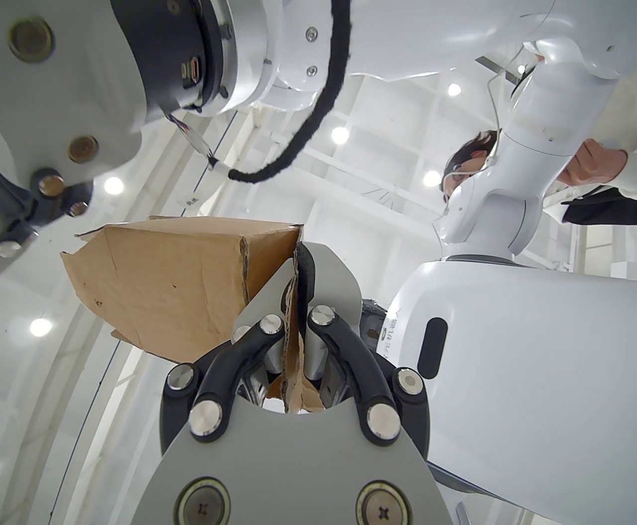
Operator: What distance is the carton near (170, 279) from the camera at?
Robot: ~123 mm.
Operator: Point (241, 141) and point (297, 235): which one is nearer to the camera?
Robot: Point (297, 235).
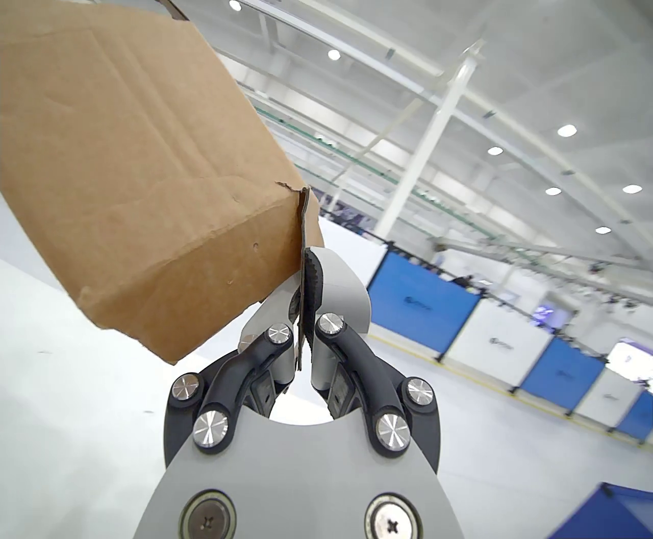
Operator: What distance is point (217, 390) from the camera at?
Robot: ~67 mm.
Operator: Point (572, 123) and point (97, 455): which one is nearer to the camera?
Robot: Point (97, 455).
